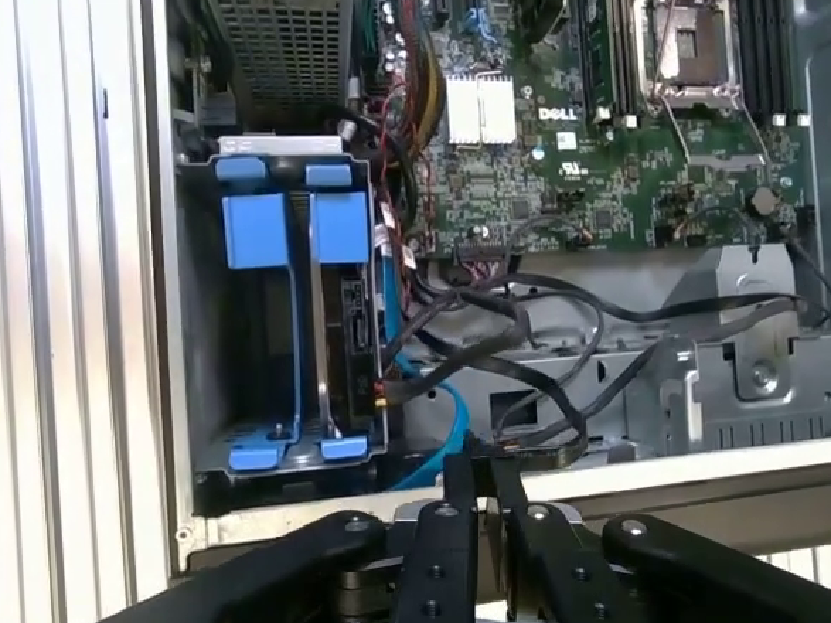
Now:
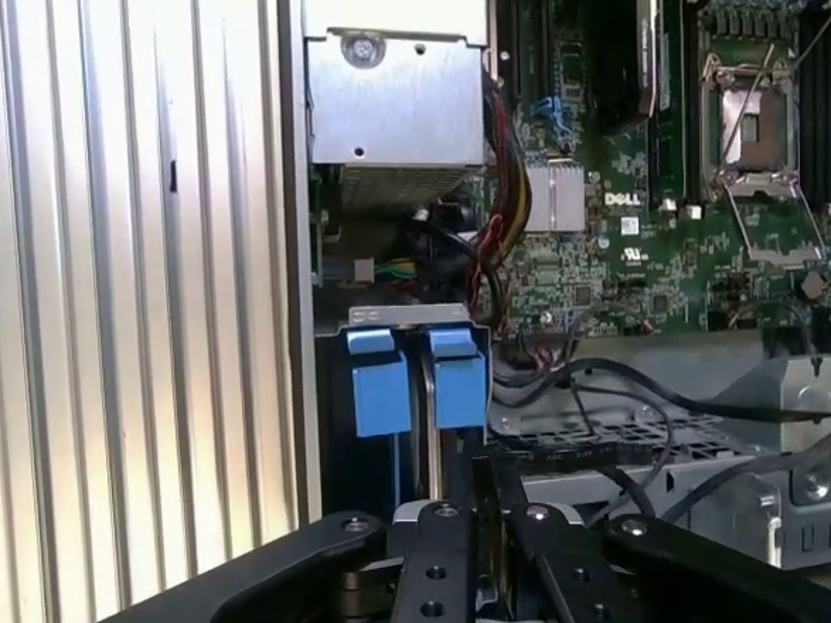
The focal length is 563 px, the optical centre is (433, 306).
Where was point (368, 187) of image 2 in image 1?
[259, 50]
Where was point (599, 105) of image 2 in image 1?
[523, 13]
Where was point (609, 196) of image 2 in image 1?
[543, 110]
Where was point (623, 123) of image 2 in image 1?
[543, 25]
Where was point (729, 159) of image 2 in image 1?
[667, 74]
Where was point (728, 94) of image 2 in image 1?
[661, 10]
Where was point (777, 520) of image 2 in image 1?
[695, 373]
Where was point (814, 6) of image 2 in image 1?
out of view
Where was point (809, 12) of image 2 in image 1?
out of view
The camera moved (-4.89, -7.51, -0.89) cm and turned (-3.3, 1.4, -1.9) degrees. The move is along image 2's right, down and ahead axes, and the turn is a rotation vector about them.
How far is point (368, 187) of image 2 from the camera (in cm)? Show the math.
In image 1: (259, 50)
Lens distortion: small
With the camera's turn undone = (259, 50) rotated by (3.3, -1.4, 1.9) degrees = (248, 1)
Disparity in y = 1 - 187 = -186 px
Pixels from centre = 1 - 306 = -305 px
Depth = (focal length × move down - pixels from centre × move ahead) / disparity = (563 × (-7.51) - (-305) × (-0.89)) / (-186) = (-4228.13 - 271.45) / (-186) = -4499.58 / (-186) = 24.2 cm
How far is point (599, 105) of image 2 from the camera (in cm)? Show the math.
In image 1: (523, 13)
Lens distortion: small
With the camera's turn undone = (523, 13) rotated by (3.3, -1.4, 1.9) degrees = (522, -25)
Disparity in y = -25 - 105 = -130 px
Pixels from centre = -25 - 306 = -331 px
Depth = (focal length × move down - pixels from centre × move ahead) / disparity = (563 × (-7.51) - (-331) × (-0.89)) / (-130) = (-4228.13 - 294.59) / (-130) = -4522.72 / (-130) = 34.8 cm
